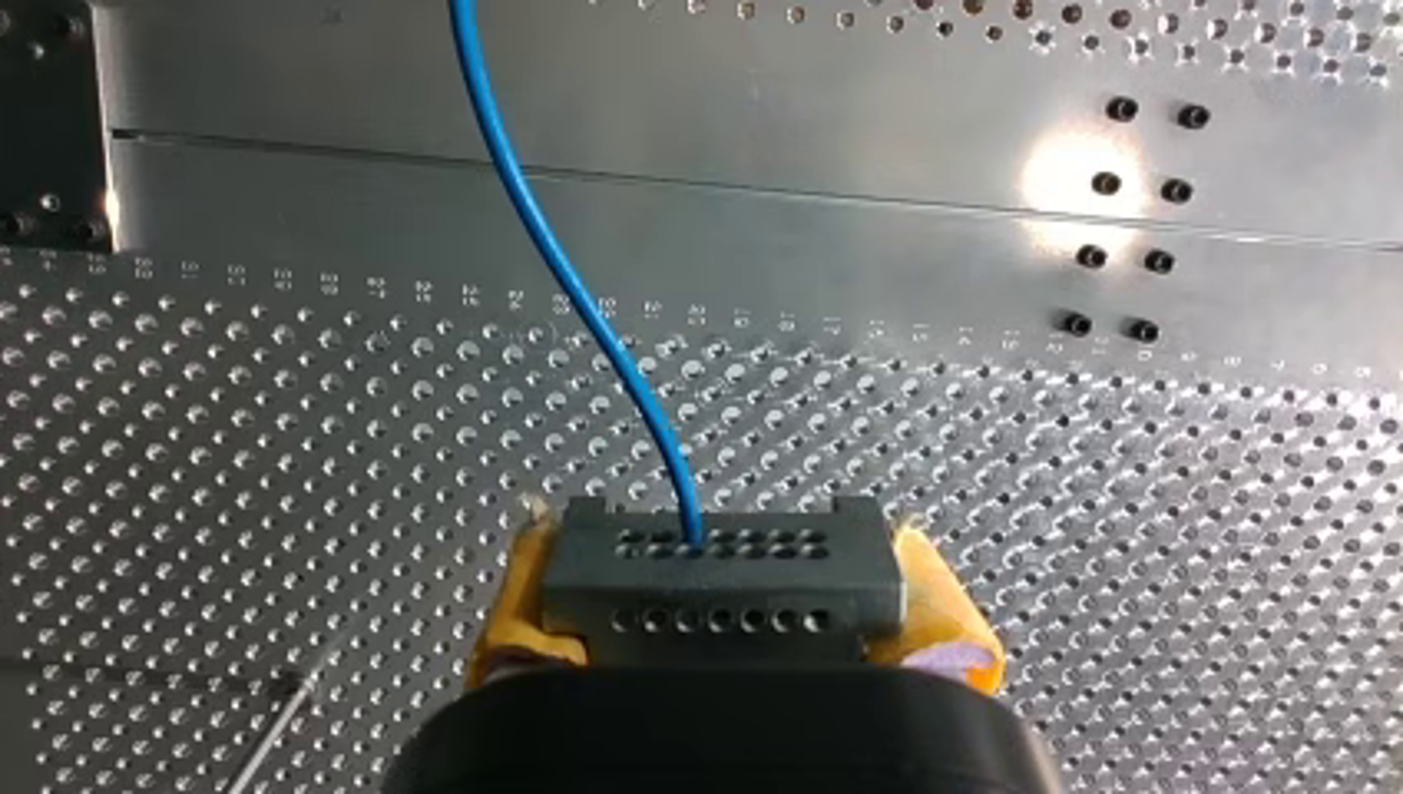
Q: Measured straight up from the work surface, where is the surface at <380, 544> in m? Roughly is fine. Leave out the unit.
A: 0.00
